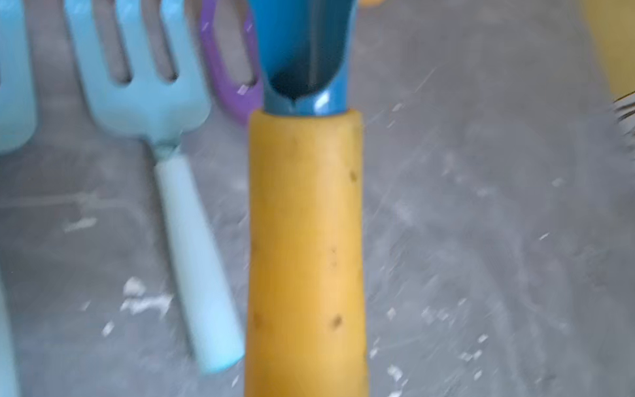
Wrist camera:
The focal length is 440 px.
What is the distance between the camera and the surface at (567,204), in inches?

It's 17.9 in away.

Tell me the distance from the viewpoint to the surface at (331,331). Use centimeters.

Around 6.8 cm.

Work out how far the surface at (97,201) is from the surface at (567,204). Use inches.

17.0 in or so.

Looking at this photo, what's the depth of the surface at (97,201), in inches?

Looks like 8.6 in.

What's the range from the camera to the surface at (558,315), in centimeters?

It's 40.0 cm away.

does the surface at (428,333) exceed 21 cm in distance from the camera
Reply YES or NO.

YES.

